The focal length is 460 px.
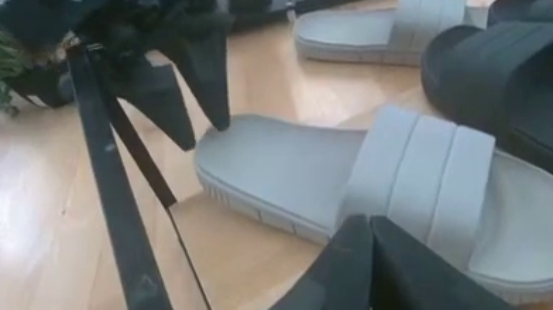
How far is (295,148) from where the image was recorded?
0.327 m

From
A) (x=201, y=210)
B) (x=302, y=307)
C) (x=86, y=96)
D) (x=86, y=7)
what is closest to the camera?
(x=302, y=307)

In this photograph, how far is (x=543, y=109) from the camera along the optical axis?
28.7cm

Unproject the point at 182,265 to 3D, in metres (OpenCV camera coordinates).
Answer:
(-0.070, 0.085, 0.360)

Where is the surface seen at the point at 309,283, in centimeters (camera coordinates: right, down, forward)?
(0.5, 2.0, 7.1)

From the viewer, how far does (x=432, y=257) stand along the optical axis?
8.0 centimetres

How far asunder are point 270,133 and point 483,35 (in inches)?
7.00

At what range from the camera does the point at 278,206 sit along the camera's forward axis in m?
0.295

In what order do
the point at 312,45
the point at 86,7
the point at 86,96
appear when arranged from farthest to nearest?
the point at 312,45 → the point at 86,7 → the point at 86,96

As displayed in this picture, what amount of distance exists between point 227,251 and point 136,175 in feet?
0.624

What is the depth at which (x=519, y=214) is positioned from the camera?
24.1 cm

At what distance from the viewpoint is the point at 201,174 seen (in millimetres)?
325

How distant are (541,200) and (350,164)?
0.119 m

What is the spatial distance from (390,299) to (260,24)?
1.982ft

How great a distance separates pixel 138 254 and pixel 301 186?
172 millimetres

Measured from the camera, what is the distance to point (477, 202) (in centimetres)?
22.4

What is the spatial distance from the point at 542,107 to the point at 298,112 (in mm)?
244

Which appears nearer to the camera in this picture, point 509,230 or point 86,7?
point 509,230

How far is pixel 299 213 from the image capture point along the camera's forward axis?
0.943 ft

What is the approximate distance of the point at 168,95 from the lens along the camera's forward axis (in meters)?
0.342

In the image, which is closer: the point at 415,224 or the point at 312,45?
the point at 415,224

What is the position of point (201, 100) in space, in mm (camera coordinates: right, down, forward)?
(-50, -37, 322)
